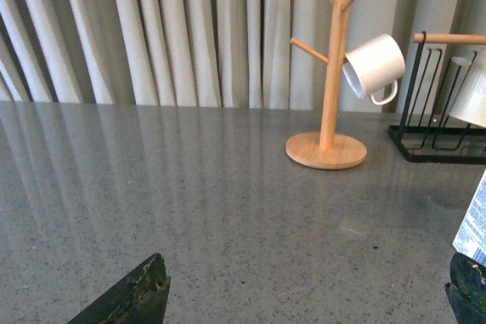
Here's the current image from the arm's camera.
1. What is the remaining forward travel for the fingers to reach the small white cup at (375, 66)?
The small white cup at (375, 66): 398 millimetres.
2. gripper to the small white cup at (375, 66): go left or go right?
Right for the small white cup at (375, 66).
